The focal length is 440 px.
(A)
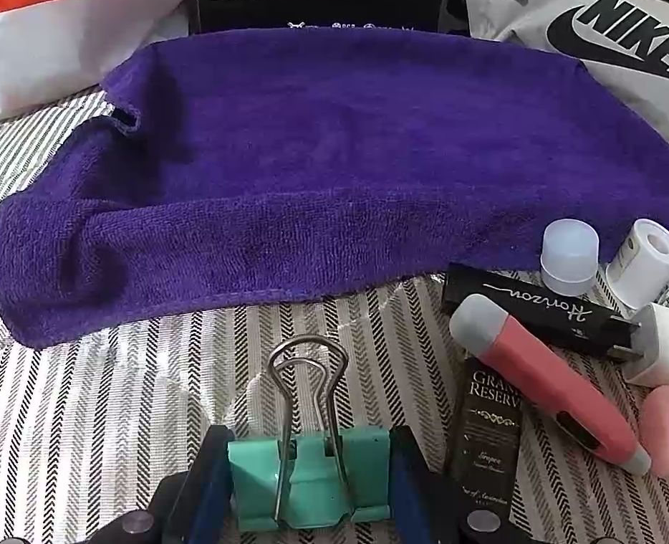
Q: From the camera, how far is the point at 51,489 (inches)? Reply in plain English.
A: From the viewpoint of this photo, the point at 51,489 is 4.0 inches away.
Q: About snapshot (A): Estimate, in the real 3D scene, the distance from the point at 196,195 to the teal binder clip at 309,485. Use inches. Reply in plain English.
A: The distance from the point at 196,195 to the teal binder clip at 309,485 is 5.4 inches.
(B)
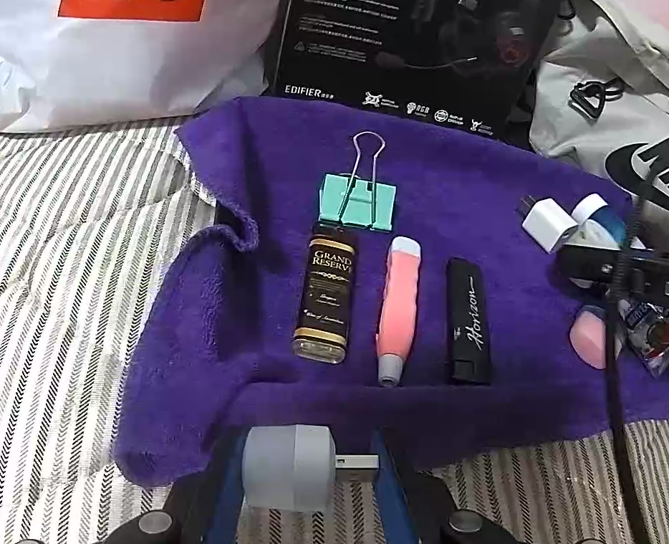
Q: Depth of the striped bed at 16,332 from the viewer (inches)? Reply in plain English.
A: Along the camera's viewing axis, the striped bed at 16,332 is 6.4 inches out.
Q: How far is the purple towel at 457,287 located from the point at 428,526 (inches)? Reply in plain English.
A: Straight-line distance, the purple towel at 457,287 to the point at 428,526: 6.2 inches.
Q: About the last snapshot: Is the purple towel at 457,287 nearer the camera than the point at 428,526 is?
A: No.
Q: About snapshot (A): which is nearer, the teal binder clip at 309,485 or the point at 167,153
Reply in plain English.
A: Comparing the teal binder clip at 309,485 with the point at 167,153, the nearer to the camera is the teal binder clip at 309,485.
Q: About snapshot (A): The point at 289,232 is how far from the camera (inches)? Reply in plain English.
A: The depth at the point at 289,232 is 5.5 inches.
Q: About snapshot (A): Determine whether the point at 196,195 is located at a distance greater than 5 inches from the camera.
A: Yes.
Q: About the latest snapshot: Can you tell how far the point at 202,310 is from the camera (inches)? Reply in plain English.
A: Along the camera's viewing axis, the point at 202,310 is 5.8 inches out.
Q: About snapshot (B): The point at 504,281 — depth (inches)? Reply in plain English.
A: Measured from the camera, the point at 504,281 is 9.9 inches away.
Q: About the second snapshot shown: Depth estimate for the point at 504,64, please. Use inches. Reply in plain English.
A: The estimated depth of the point at 504,64 from the camera is 12.8 inches.
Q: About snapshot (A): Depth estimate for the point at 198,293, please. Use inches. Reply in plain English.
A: The range from the camera to the point at 198,293 is 5.8 inches.
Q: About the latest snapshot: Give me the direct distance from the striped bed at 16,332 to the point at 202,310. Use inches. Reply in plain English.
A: The estimated distance from the point at 202,310 to the striped bed at 16,332 is 4.0 inches.
